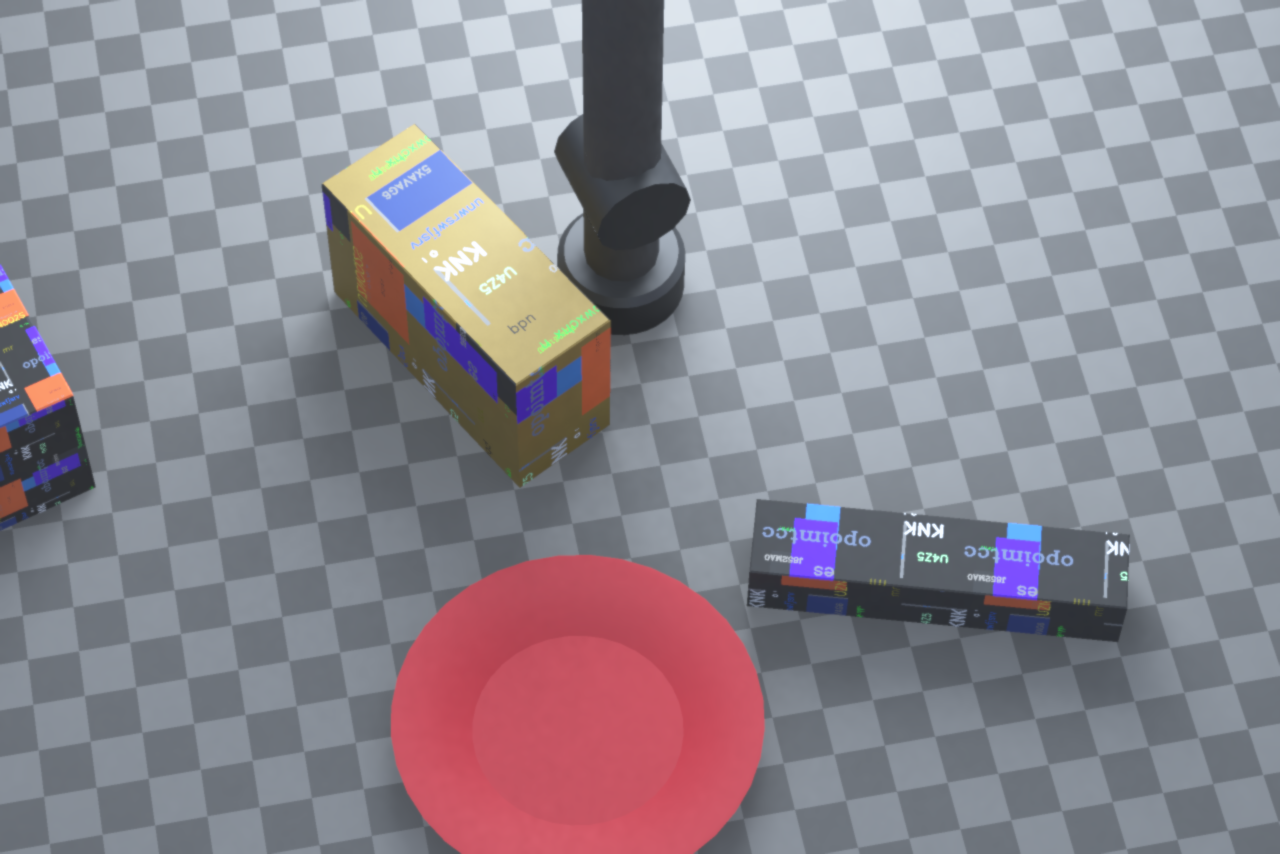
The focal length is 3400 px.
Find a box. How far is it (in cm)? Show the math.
Pixel: (468, 304)
Endpoints: (343, 170), (594, 435)
Size in the image = √((594 − 343)² + (435 − 170)²) = 365 px
True size ≈ 19.6 cm
Distance = focal length × true size / size in the image = 3400 × 19.6 / 365 = 182.6 cm
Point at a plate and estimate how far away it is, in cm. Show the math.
Pixel: (577, 713)
Endpoints: (392, 704), (762, 704)
Size in the image = 762 − 392 = 370 px
True size ≈ 19.0 cm
Distance = focal length × true size / size in the image = 3400 × 19.0 / 370 = 174.6 cm
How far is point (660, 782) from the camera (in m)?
1.739
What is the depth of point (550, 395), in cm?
178.1
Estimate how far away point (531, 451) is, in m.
1.812
